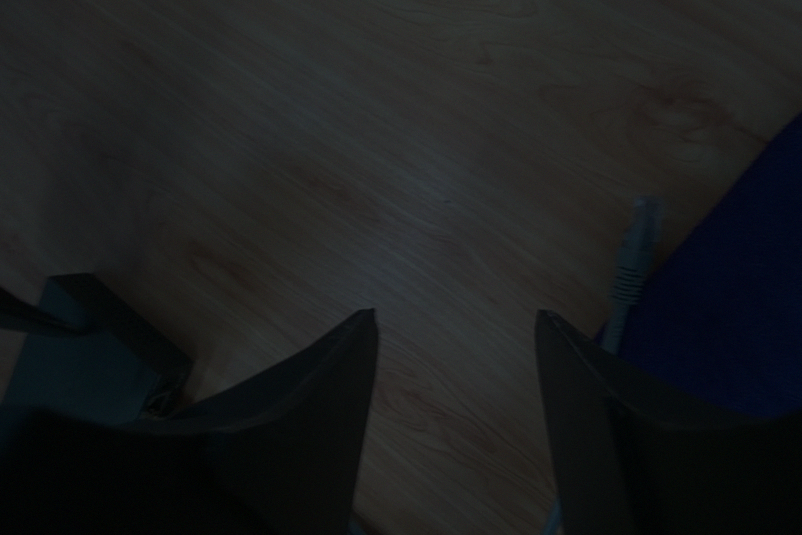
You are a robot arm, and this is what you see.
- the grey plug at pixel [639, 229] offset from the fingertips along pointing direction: 57 mm
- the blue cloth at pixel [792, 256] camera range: 181 mm
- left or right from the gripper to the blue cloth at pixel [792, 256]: Right
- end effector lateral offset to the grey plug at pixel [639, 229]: Right by 76 mm
